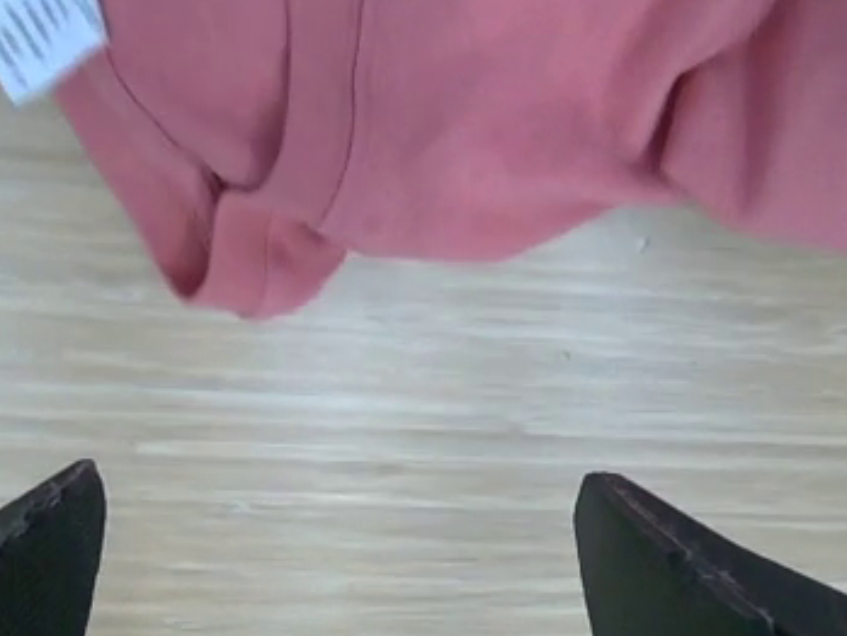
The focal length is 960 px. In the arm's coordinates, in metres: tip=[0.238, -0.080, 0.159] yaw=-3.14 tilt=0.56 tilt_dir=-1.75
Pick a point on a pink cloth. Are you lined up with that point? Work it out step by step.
Pink cloth: pixel (428, 18)
Going straight down, the gripper lands at: (297, 284)
Offset right in the image ≈ 0.033 m
Offset up in the image ≈ 0.072 m
Image right, in the arm's axes = (cos(yaw), sin(yaw)) = (cos(-3.14), sin(-3.14)) = (-1.000, -0.002)
Image up, in the arm's axes = (-sin(yaw), cos(yaw)) = (0.002, -1.000)
Move = offset right · image right + offset up · image up = 0.033 · (-1.000, -0.002) + 0.072 · (0.002, -1.000) = (-0.033, -0.072) m
Target = tip + move = (0.238, -0.080) + (-0.033, -0.072) = (0.205, -0.152) m
Length of the move = √((-0.033)² + (-0.072)²) = 0.079 m
Lined up (within 0.02 m)? 0.079 ≥ 0.02, so no
